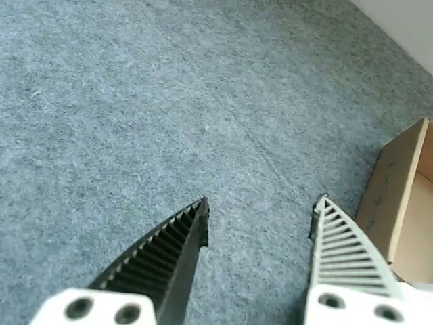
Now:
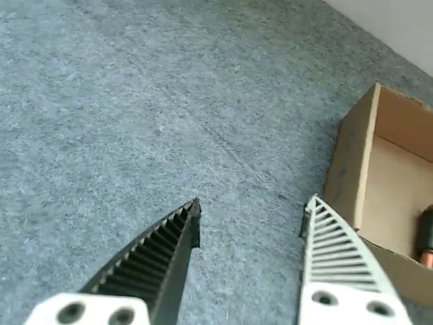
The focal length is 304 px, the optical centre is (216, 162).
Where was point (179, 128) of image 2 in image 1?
[223, 130]
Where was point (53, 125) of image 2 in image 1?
[108, 108]
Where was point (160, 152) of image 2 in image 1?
[202, 150]
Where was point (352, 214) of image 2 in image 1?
[386, 247]
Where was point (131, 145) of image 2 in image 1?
[177, 139]
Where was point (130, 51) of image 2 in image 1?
[186, 48]
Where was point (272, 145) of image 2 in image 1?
[310, 162]
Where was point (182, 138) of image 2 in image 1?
[225, 140]
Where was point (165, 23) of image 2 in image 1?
[221, 26]
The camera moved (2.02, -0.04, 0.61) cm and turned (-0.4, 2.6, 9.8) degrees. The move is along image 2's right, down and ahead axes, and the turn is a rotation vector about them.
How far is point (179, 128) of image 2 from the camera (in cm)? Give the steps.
In image 1: (223, 130)
Lens distortion: small
Corrected for the turn = (223, 130) rotated by (0.4, -2.6, -9.8) degrees = (204, 128)
Shift in x = 204 - 179 = 25 px
Pixels from centre = 204 - 216 = -12 px
Depth = (focal length * move right - pixels from centre * move ahead) / shift = (304 * 2.02 - (-12) * 0.61) / 25 = (614.08 - (-7.32)) / 25 = 621.4 / 25 = 24.9 cm
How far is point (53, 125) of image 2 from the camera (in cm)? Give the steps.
In image 1: (108, 108)
Lens distortion: small
Corrected for the turn = (108, 108) rotated by (0.4, -2.6, -9.8) degrees = (84, 126)
Shift in x = 84 - 53 = 31 px
Pixels from centre = 84 - 216 = -132 px
Depth = (focal length * move right - pixels from centre * move ahead) / shift = (304 * 2.02 - (-132) * 0.61) / 31 = (614.08 - (-80.52)) / 31 = 694.6 / 31 = 22.4 cm
